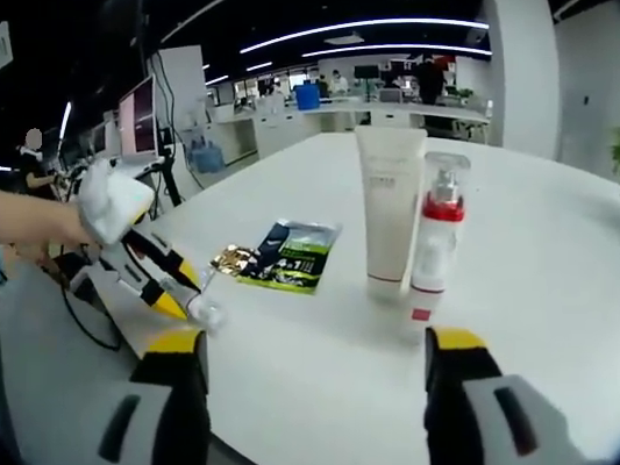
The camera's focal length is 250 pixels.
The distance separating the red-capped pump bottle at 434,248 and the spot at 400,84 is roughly 514 cm.
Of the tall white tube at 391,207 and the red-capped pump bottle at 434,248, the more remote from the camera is the tall white tube.
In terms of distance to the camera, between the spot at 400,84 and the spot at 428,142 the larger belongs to the spot at 400,84.
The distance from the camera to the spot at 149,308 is 29 cm.
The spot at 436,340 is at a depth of 9 cm.
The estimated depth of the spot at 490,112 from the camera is 258 cm.
